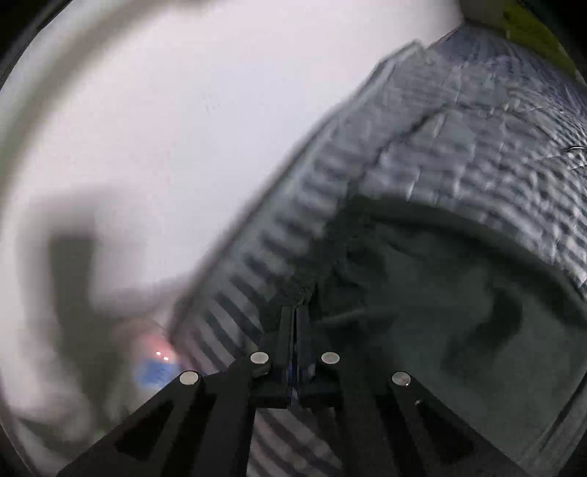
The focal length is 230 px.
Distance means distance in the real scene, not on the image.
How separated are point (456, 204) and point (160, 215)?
0.223m

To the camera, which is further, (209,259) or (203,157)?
(209,259)

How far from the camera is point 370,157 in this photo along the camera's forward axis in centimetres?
18.3

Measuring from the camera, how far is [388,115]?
0.640 feet

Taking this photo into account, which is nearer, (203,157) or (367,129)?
(203,157)

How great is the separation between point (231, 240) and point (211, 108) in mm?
123

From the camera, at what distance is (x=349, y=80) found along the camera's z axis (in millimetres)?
202

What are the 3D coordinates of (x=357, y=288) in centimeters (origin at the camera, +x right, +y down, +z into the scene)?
(4.1, 2.1, 14.2)

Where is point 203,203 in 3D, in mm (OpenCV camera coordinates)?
(-75, -43, 171)

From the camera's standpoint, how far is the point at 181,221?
0.537 feet

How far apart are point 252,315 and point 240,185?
111 millimetres

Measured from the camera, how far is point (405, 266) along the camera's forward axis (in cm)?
13.7

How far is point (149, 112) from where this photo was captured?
0.324 ft

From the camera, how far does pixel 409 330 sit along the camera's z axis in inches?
4.75

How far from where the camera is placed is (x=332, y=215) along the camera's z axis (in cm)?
17.5

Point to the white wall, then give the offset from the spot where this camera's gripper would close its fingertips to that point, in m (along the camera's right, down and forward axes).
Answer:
[183,110], offset (-0.076, -0.134, -0.014)

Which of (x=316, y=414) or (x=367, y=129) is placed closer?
(x=316, y=414)

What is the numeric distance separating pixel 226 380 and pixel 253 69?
0.195 m
